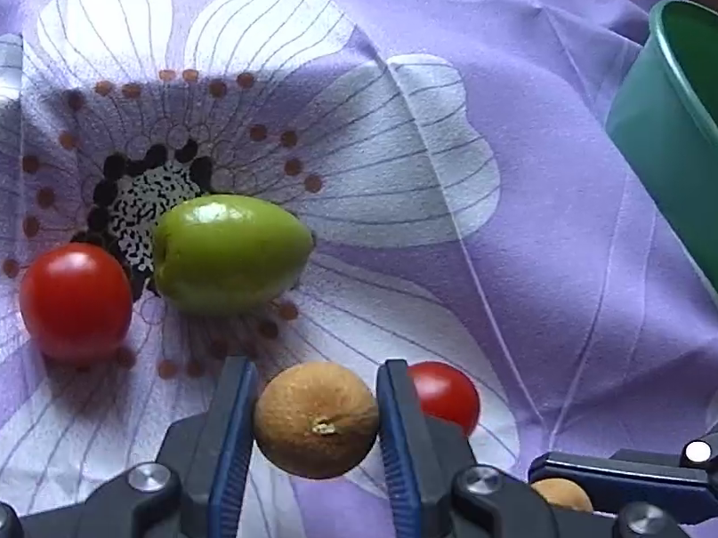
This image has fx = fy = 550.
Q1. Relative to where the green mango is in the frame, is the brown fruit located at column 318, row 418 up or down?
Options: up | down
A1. down

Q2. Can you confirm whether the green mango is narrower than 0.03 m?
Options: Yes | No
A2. No

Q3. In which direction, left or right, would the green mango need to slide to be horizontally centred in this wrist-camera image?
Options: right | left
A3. right

